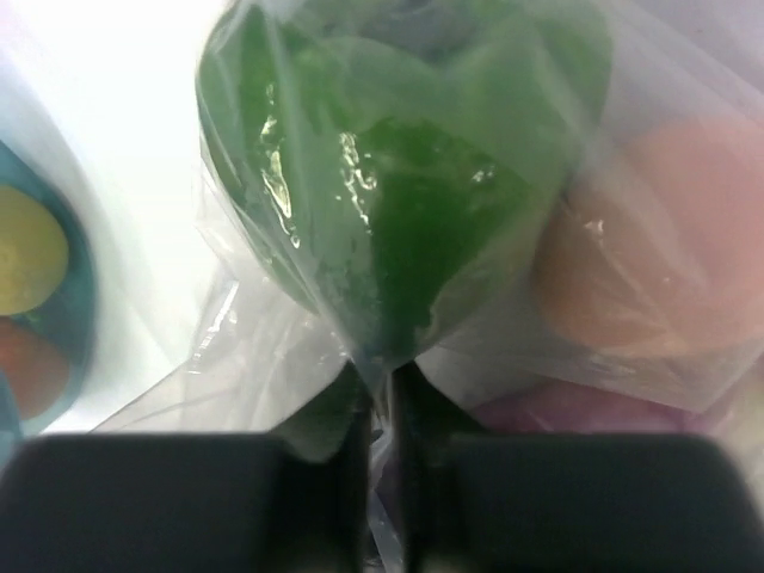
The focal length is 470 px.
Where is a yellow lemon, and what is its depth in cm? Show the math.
Position in the image: (32, 239)
Edges: (34, 199), (34, 307)
Size in pixels = 307 - 199 = 108 px
Physical size ≈ 5.6 cm
Distance = focal length · physical size / size in pixels = 470 · 5.6 / 108 = 24.4 cm
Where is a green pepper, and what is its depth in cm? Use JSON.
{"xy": [396, 142], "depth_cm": 8.7}
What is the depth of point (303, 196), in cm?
10.0
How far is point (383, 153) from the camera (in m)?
0.09
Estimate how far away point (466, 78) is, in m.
0.09
